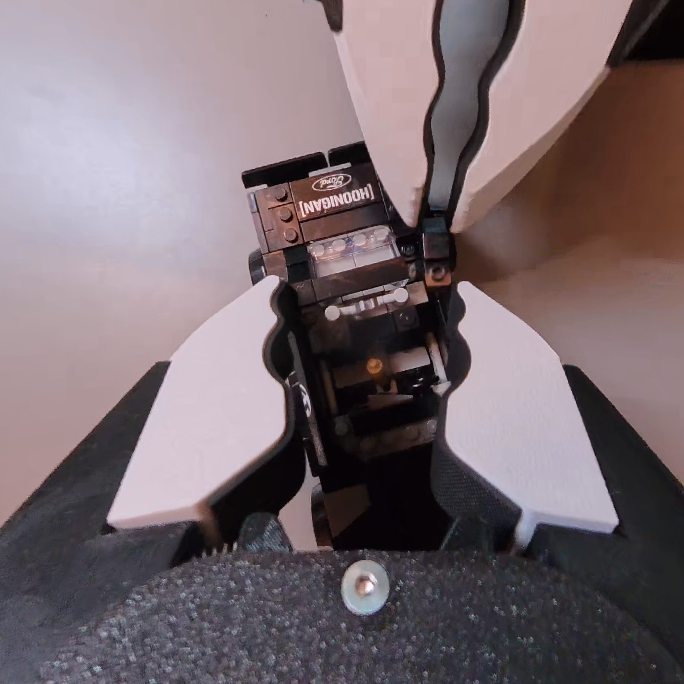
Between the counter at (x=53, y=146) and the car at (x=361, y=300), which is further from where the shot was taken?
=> Farther: the counter
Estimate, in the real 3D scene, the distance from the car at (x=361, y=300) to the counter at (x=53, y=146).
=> It's about 6.2 inches.
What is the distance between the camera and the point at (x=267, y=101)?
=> That's 6.8 inches.
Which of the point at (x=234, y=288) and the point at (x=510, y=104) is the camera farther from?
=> I think the point at (x=234, y=288).
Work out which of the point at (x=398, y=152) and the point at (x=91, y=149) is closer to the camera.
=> It's the point at (x=398, y=152).
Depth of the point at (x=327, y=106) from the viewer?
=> The point at (x=327, y=106) sits about 6.8 inches away.
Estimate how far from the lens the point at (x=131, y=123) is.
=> Depth: 7.0 inches.
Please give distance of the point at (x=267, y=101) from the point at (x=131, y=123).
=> Estimated: 2.4 inches.
